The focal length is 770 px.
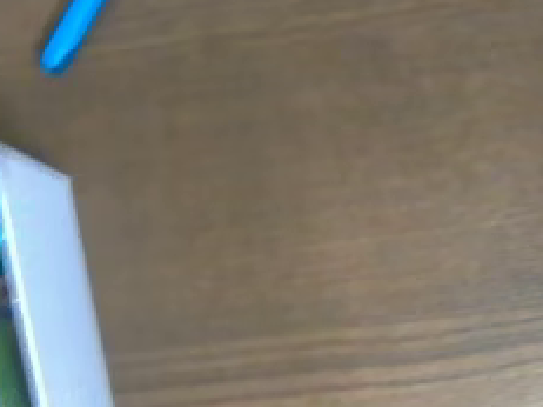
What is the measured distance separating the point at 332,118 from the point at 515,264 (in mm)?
111

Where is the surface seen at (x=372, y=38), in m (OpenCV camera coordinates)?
(0.050, -0.080, 0.367)

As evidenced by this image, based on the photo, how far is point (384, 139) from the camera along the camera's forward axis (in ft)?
1.19

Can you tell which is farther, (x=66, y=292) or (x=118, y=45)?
(x=118, y=45)

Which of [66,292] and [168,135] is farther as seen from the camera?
[168,135]

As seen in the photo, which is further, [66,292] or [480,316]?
[480,316]

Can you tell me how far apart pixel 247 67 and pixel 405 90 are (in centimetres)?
7.7

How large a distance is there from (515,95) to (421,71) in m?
0.05

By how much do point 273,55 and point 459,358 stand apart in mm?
168

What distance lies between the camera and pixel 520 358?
1.141ft

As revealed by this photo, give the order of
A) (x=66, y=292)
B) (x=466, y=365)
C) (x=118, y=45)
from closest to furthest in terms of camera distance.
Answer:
(x=66, y=292)
(x=466, y=365)
(x=118, y=45)

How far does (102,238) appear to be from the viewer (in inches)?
14.25

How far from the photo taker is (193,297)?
35.7 cm

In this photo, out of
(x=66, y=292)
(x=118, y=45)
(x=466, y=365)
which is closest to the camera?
(x=66, y=292)

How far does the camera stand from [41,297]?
289 millimetres

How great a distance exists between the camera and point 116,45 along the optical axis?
371mm

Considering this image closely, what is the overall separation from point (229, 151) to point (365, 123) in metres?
0.07

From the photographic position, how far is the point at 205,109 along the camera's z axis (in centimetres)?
36.6

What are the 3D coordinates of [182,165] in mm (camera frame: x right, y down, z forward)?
(-41, -18, 364)

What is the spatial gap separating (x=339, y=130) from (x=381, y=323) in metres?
0.09

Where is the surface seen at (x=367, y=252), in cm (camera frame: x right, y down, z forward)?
(4.6, 2.3, 35.6)

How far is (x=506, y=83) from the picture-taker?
1.185 feet

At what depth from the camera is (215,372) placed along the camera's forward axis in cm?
35.3
